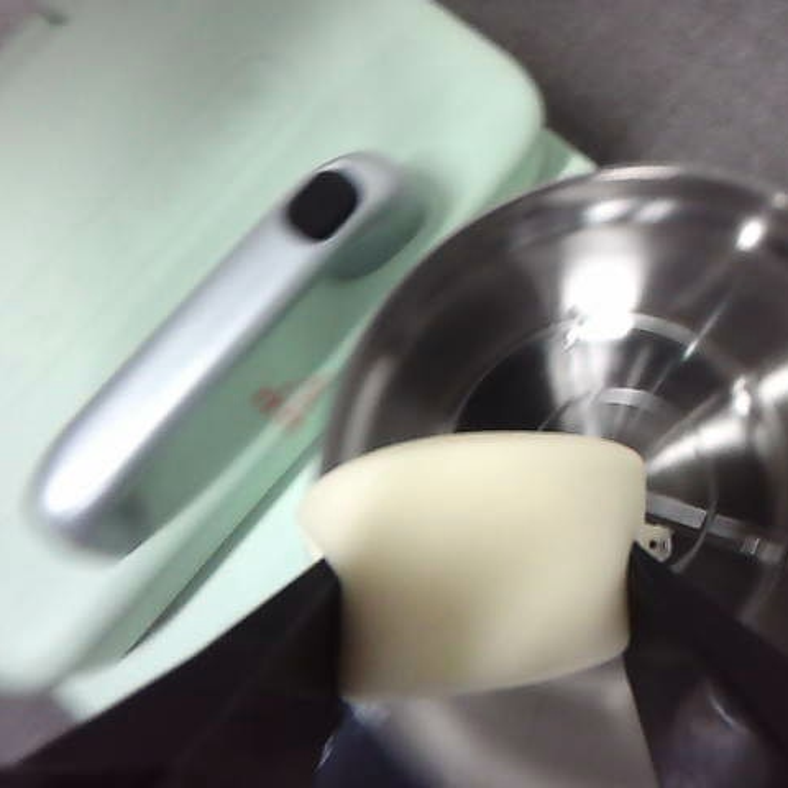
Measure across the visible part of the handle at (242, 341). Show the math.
Actual size ~ 13.5 cm
Edges: (61, 534), (400, 175)
Size in the image = sqrt((400 - 61)**2 + (534 - 175)**2) = 494 px
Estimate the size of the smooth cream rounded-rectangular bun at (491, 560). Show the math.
Actual size ~ 4.4 cm
Edges: (336, 573), (629, 549)
Size in the image = sqrt((629 - 336)**2 + (573 - 549)**2) = 294 px
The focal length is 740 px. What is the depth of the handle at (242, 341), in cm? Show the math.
Distance from the camera = focal length * actual size / size in the image = 740 * 13.5 / 494 = 20.2 cm
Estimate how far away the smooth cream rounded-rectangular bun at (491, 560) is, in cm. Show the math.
Distance from the camera = focal length * actual size / size in the image = 740 * 4.4 / 294 = 11.1 cm
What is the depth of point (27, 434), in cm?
23.1
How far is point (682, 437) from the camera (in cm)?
21.8
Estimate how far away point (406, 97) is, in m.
0.248
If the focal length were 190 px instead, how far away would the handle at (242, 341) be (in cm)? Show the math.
Distance from the camera = focal length * actual size / size in the image = 190 * 13.5 / 494 = 5.2 cm
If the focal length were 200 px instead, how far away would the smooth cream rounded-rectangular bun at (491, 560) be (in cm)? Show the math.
Distance from the camera = focal length * actual size / size in the image = 200 * 4.4 / 294 = 3.0 cm
